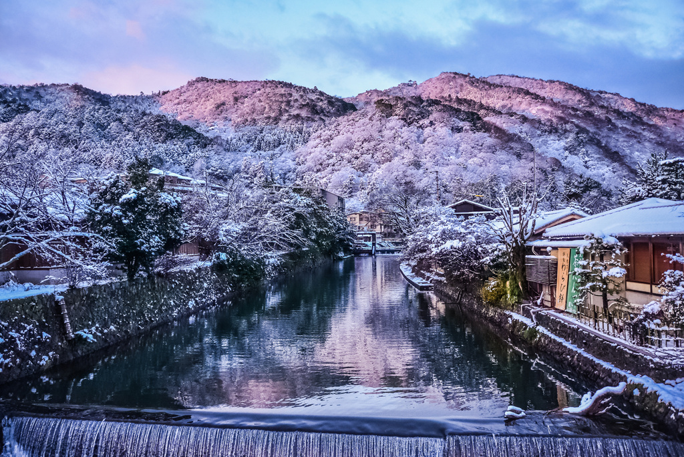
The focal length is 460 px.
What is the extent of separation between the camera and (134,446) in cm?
768

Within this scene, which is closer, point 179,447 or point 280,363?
point 179,447

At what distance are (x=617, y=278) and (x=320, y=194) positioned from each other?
151 ft

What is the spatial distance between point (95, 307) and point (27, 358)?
309 cm

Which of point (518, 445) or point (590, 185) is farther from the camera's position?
point (590, 185)

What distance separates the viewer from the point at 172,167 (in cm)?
7138

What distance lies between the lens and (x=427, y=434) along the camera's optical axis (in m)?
7.35

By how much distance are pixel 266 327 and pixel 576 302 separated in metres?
10.5

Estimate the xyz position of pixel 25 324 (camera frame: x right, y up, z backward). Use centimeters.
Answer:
(-765, -231, -1112)

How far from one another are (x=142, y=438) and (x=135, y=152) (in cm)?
6477

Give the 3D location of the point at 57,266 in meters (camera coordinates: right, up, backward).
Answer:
(-10.58, -1.43, -17.16)

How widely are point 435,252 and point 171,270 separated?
37.5 feet

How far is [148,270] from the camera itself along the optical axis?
17.1 metres

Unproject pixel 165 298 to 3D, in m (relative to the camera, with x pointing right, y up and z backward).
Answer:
(-7.08, -2.80, -18.47)

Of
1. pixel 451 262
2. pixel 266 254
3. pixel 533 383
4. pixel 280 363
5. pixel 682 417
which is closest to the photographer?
pixel 682 417

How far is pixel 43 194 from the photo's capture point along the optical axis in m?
12.8

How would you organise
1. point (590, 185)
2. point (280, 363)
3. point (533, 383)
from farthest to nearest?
point (590, 185)
point (280, 363)
point (533, 383)

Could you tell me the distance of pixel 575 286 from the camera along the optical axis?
1306cm

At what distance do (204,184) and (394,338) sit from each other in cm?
1741

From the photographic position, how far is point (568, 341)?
36.9 feet

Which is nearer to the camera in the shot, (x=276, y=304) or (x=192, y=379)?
(x=192, y=379)

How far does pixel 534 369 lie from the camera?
11172 millimetres

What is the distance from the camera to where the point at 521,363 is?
1180 cm
